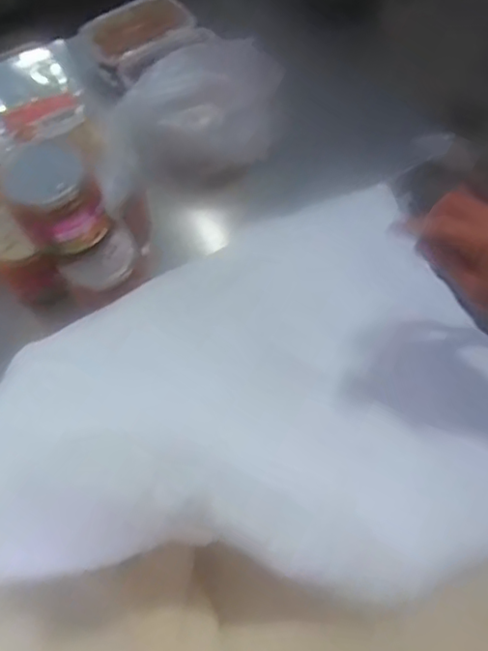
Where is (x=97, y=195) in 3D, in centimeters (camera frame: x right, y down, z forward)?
(-18.0, -15.9, 74.6)

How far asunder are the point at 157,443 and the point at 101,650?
0.735 ft

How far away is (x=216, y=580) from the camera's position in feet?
2.06

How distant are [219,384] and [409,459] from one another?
9.56 inches

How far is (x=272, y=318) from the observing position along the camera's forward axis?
0.77m

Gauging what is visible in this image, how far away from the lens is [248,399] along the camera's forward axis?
0.73m

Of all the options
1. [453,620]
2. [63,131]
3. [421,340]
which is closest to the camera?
[453,620]

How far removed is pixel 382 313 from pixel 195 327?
0.24m

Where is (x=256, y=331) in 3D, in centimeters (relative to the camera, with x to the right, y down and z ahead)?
(1.6, 0.8, 75.1)

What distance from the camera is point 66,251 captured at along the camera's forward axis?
0.74 metres

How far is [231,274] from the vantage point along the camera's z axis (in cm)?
79.7

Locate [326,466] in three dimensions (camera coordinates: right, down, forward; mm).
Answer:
(96, 165, 692)

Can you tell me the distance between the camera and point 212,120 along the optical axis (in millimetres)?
819

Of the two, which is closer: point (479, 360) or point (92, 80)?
point (479, 360)

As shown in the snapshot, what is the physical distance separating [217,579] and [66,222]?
0.44 m

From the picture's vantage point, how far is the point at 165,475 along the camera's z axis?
0.71m

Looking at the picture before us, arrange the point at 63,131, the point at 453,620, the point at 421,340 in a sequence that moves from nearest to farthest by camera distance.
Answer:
the point at 453,620 < the point at 421,340 < the point at 63,131

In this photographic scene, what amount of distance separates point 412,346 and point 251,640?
1.192 ft

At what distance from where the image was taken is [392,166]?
69.03 inches

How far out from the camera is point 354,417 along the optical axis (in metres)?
0.69

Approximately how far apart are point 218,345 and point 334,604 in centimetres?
32.3

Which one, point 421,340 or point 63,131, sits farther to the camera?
point 63,131

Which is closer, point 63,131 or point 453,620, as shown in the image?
point 453,620
